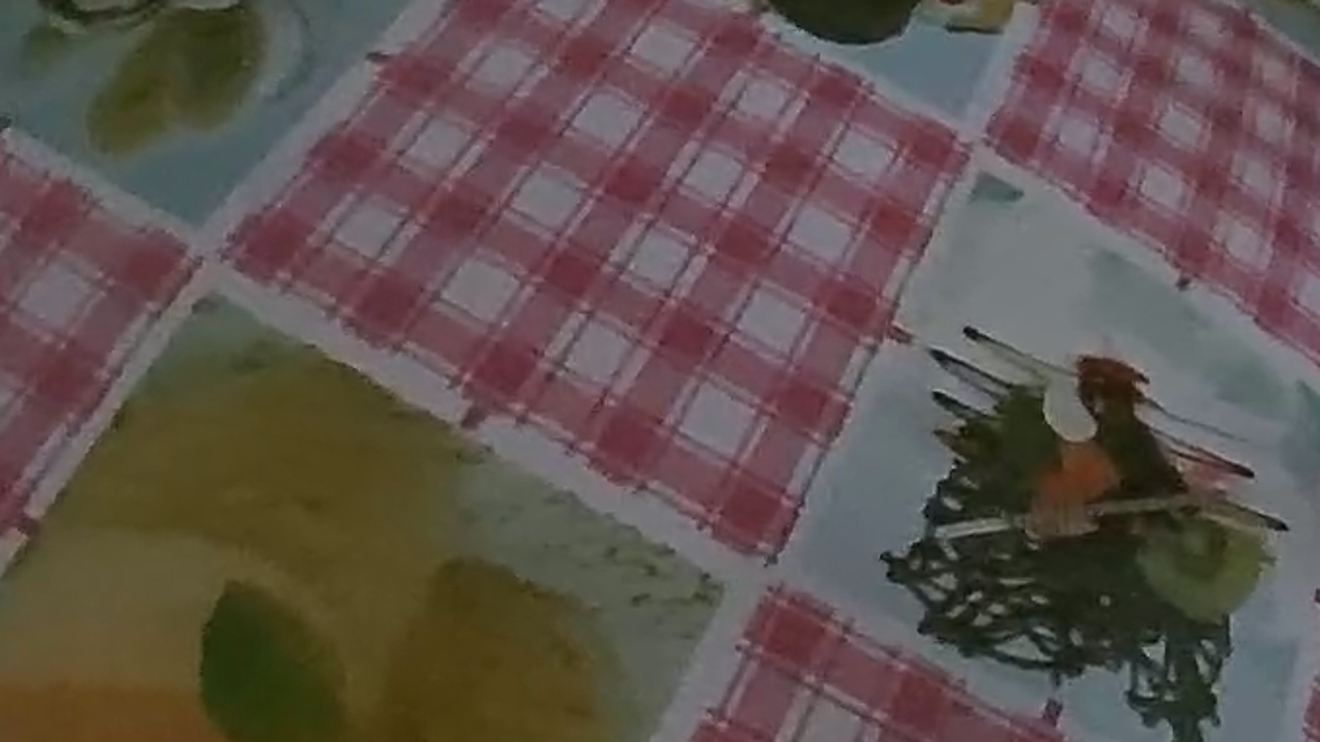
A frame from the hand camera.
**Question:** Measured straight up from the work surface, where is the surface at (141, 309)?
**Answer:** 0.000 m

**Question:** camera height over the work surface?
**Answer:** 0.197 m

